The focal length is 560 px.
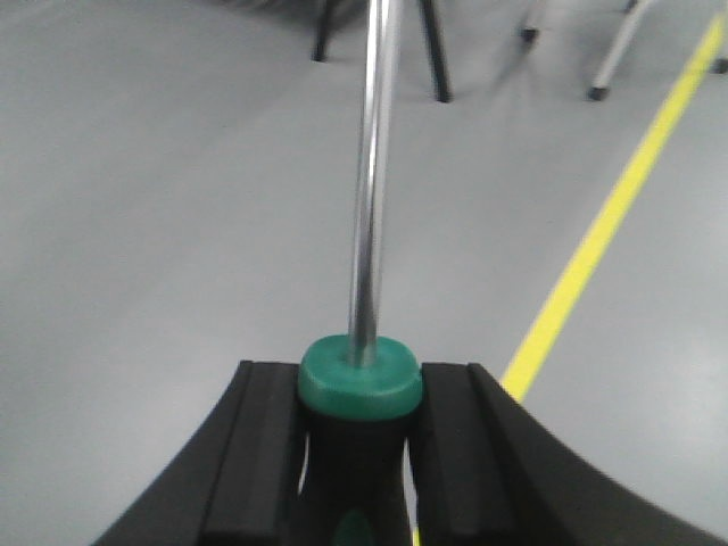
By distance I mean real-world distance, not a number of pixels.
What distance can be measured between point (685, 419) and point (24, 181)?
1919mm

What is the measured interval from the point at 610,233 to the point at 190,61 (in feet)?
5.409

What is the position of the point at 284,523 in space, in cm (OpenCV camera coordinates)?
(-1.1, 3.7, 7.8)

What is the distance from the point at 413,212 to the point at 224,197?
570 mm

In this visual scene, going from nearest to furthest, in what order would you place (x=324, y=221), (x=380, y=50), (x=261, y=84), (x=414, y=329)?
(x=380, y=50) → (x=414, y=329) → (x=324, y=221) → (x=261, y=84)

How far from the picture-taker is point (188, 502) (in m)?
0.078

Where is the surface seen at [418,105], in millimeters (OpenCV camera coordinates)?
(187, -514, 1958)

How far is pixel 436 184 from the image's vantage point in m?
1.695

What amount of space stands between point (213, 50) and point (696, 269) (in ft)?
6.103

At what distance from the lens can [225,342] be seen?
4.487 ft

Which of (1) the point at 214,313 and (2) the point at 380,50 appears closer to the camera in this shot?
(2) the point at 380,50

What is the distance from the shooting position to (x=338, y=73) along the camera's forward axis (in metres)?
2.119

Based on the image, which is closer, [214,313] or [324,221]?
[214,313]

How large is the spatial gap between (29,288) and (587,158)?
1634 millimetres

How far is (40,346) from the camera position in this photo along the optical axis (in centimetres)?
137.9

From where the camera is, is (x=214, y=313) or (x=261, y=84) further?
(x=261, y=84)

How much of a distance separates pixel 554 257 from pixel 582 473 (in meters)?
1.493

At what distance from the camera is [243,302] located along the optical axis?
1.446 meters

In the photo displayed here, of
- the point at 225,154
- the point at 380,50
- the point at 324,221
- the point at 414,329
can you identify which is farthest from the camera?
the point at 225,154

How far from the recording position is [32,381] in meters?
1.318

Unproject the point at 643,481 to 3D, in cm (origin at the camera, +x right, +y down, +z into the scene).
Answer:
(55.1, 45.2, 112.4)

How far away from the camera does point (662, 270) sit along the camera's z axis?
4.799ft

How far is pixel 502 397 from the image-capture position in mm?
102
